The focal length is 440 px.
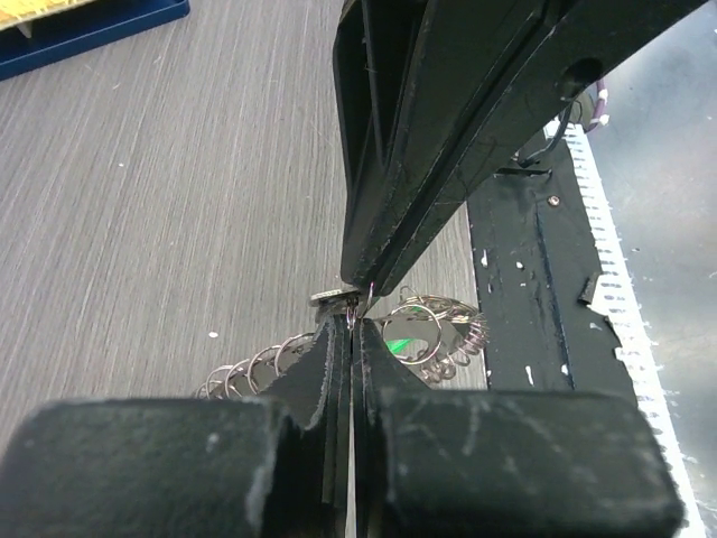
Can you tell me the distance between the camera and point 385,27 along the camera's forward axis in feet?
0.372

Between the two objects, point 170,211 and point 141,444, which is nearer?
point 141,444

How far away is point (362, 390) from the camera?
0.275 ft

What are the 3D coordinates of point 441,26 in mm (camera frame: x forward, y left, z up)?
(81, -15, 46)

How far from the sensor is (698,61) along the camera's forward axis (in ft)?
1.619

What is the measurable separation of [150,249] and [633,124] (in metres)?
0.461

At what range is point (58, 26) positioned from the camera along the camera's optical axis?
1.389 ft

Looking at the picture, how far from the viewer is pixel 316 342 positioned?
11.4 cm

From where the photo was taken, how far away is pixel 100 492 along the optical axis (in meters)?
0.030

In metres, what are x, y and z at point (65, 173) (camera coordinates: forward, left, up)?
(0.349, 0.236, 0.079)

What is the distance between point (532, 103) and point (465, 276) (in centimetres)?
25.3

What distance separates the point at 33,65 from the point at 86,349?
28.7 centimetres

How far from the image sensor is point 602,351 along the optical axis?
0.317 m

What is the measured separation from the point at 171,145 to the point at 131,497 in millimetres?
391

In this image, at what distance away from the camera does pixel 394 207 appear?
0.112 m

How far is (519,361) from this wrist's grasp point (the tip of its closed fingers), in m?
0.203

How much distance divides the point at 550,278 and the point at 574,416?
0.336 m

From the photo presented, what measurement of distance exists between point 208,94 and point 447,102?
37.0 cm

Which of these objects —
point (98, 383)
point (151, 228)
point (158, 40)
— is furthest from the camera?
point (158, 40)

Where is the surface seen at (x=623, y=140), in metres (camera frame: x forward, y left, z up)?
(0.423, -0.256, 0.127)

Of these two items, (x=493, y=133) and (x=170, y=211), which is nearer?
(x=493, y=133)

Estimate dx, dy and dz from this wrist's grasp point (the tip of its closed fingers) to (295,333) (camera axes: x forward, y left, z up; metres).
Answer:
(0.156, 0.041, -0.025)

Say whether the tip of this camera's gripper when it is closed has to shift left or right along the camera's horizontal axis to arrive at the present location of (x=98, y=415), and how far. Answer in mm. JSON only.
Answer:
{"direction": "left", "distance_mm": 17}

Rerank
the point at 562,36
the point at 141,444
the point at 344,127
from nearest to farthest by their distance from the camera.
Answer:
the point at 141,444
the point at 562,36
the point at 344,127

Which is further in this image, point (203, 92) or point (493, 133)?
point (203, 92)

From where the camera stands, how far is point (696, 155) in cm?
42.2

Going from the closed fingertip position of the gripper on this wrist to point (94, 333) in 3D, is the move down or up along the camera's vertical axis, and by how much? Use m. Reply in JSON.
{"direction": "down", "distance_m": 0.023}
